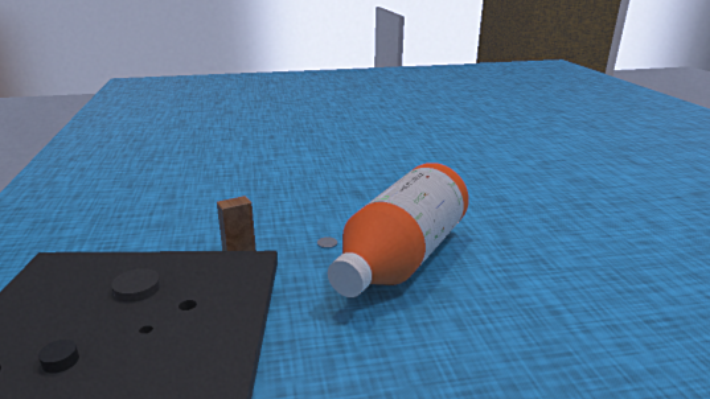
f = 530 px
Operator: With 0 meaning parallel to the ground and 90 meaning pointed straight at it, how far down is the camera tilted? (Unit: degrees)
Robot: 25 degrees
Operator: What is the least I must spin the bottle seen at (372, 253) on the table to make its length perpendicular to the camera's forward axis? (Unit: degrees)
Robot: 60 degrees
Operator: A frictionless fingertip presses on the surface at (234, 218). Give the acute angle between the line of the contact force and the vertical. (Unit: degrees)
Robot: 90 degrees
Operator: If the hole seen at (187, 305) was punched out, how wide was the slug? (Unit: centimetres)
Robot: 1.3 centimetres
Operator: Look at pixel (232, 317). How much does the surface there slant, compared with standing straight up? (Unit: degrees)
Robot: 90 degrees
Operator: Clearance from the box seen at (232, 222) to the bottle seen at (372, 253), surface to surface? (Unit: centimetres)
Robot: 8.6 centimetres
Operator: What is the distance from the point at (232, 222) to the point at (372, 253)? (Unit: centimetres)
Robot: 13.8 centimetres
